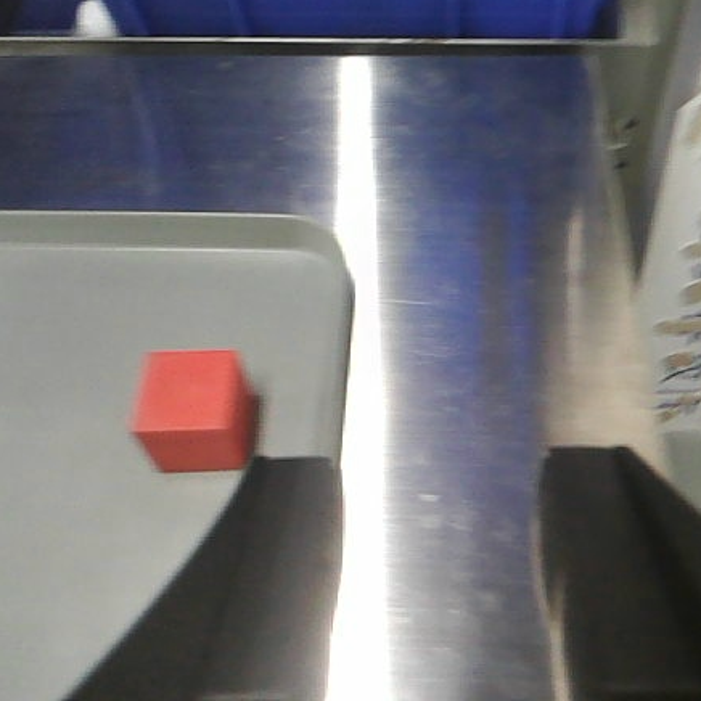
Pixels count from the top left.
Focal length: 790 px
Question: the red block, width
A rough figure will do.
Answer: About 48mm

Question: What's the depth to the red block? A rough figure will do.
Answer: About 284mm

